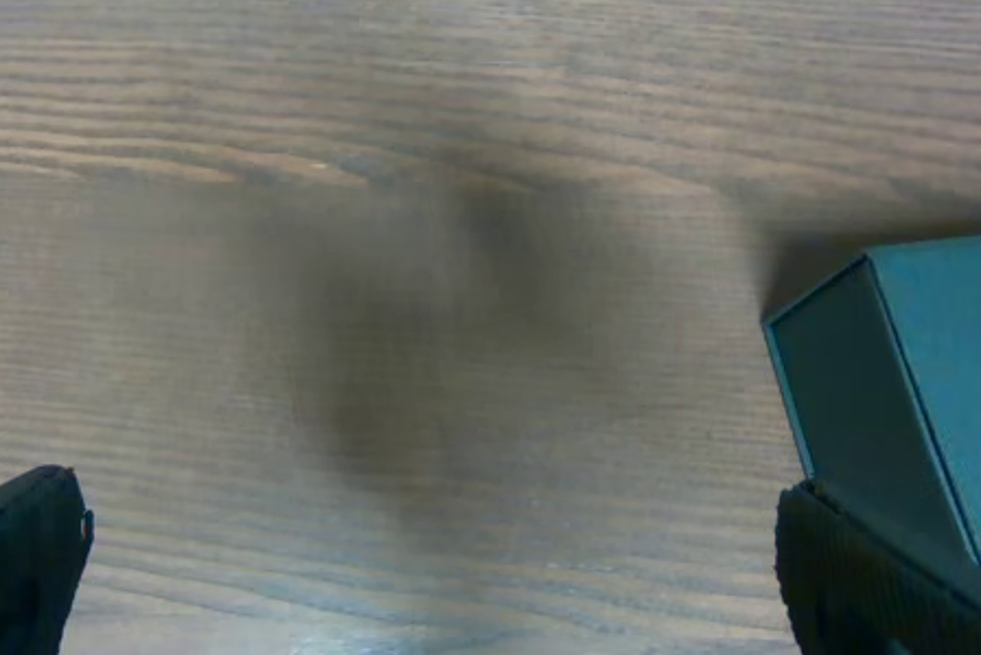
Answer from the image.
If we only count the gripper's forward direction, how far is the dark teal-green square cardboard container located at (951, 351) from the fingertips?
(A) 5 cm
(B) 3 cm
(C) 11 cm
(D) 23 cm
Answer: (C) 11 cm
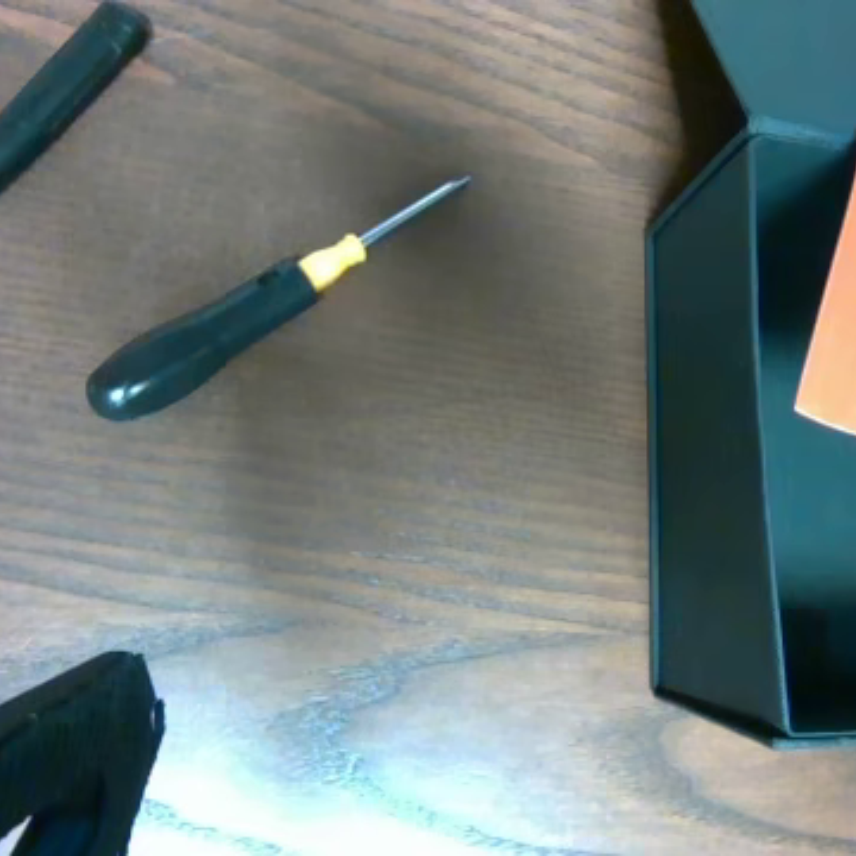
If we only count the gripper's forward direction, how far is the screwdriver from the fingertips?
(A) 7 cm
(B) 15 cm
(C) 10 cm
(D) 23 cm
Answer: (B) 15 cm
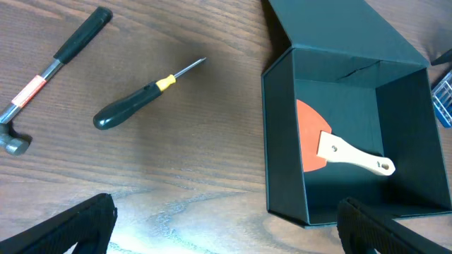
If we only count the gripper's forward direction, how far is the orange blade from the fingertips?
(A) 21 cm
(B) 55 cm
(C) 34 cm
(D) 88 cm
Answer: (A) 21 cm
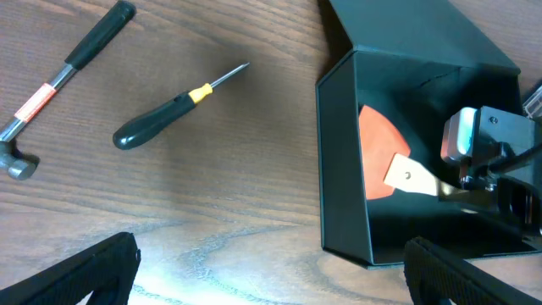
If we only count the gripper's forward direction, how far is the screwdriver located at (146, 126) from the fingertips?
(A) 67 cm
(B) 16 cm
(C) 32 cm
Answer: (B) 16 cm
